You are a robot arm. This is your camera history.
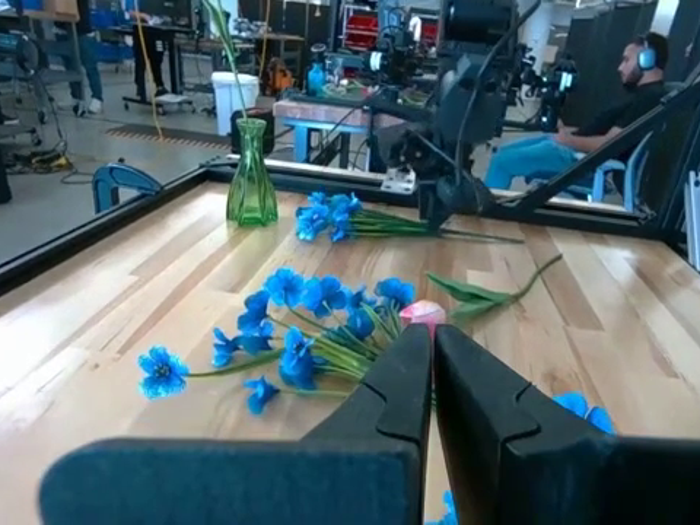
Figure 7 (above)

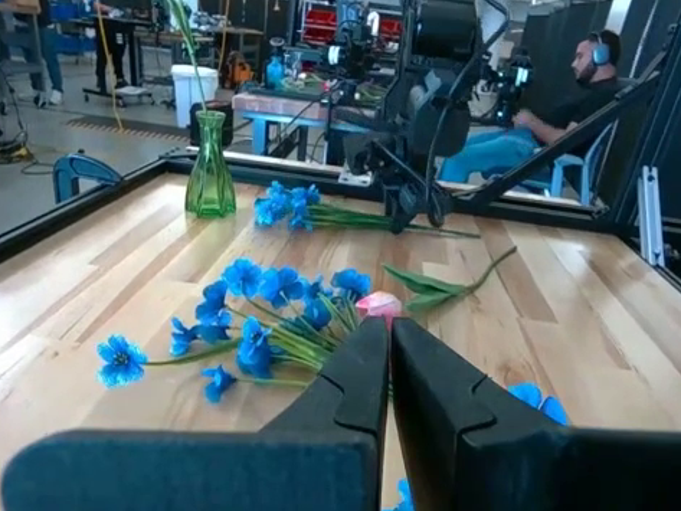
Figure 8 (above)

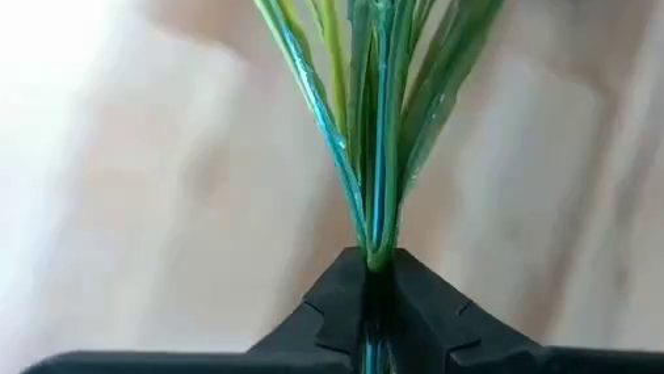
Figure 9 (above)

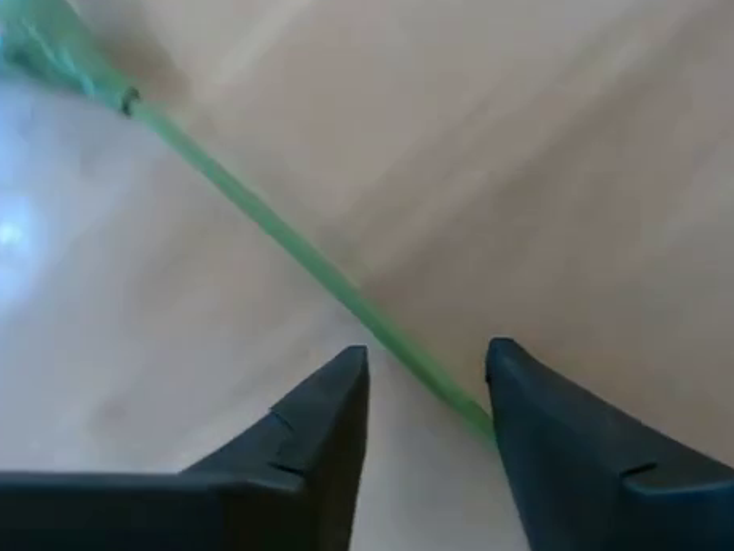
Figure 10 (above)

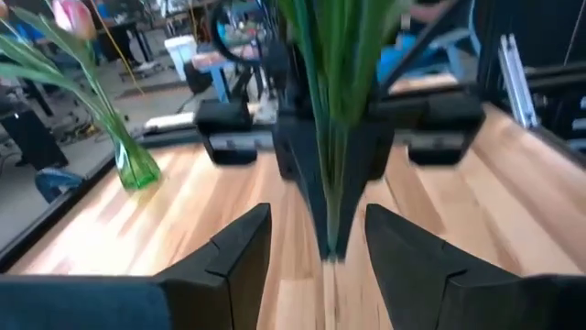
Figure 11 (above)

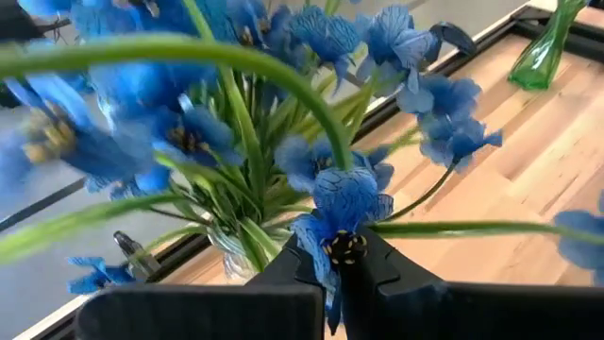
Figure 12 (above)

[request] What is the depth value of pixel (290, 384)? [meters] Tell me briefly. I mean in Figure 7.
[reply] 0.345 metres, roughly.
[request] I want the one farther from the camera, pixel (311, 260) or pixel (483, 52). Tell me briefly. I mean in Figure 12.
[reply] That's pixel (483, 52).
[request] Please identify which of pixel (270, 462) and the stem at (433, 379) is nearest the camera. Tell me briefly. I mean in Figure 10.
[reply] Pixel (270, 462) sits closer.
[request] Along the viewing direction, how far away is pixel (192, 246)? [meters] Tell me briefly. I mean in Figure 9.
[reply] About 0.144 metres from the camera.
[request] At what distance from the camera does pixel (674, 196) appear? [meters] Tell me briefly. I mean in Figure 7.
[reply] Around 0.660 metres.
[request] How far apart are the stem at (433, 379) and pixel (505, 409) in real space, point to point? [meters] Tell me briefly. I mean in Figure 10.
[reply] I get 0.014 metres.
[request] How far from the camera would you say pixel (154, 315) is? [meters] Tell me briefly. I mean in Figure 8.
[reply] 0.399 metres.
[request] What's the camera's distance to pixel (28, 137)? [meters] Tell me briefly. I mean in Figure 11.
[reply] Maybe 2.671 metres.
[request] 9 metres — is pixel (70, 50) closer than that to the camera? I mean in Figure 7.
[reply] Yes
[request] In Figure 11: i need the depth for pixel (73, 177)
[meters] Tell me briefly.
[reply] It's 0.509 metres away.
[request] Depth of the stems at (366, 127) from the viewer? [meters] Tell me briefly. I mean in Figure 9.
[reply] Somewhere near 0.109 metres.
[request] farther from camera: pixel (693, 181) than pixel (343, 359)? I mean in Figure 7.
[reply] Yes
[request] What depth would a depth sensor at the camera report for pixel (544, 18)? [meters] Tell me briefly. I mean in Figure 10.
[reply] Approximately 0.085 metres.
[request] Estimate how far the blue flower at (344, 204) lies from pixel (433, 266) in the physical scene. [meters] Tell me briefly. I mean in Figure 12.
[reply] approx 0.293 metres
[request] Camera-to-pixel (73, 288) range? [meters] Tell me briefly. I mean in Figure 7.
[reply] 0.457 metres, roughly.
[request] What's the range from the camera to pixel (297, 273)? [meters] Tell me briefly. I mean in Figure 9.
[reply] The depth is 0.141 metres.
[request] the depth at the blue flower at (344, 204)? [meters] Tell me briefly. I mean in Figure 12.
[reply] Somewhere near 0.085 metres.
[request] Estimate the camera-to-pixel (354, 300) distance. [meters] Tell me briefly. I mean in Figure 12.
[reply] Around 0.075 metres.
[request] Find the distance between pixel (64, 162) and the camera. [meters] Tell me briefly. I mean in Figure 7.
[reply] 3.725 metres from the camera.
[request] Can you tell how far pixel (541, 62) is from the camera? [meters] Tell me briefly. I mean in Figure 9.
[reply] Somewhere near 0.145 metres.
